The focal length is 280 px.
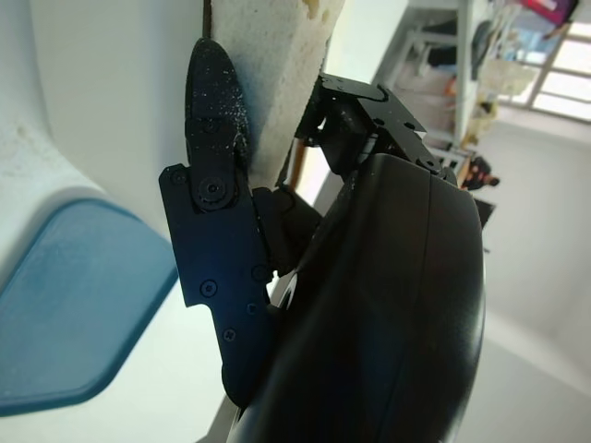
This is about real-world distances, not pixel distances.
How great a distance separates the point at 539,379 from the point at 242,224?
3.574 meters

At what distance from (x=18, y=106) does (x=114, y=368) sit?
1.062 feet

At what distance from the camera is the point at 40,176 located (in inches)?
8.64

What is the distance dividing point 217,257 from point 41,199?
0.796ft

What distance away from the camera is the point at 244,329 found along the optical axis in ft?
0.223

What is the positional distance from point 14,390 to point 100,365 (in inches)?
3.29

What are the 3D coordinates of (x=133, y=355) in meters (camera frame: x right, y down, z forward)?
(-0.206, 0.188, 0.373)

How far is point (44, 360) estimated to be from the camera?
0.932 feet

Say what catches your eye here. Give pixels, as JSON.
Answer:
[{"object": "bread", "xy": [278, 75]}]

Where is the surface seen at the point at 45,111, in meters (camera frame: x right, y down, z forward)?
(-0.180, -0.079, 0.204)

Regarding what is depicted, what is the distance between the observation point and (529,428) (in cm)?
229.3

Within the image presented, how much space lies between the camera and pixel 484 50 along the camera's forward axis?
1188 millimetres

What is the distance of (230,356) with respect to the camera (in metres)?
0.066

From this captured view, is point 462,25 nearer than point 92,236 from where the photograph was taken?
No

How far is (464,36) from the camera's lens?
1028mm

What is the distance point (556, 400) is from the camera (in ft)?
7.481

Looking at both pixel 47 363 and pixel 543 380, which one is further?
pixel 543 380

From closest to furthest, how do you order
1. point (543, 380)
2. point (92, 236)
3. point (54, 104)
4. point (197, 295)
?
1. point (197, 295)
2. point (54, 104)
3. point (92, 236)
4. point (543, 380)
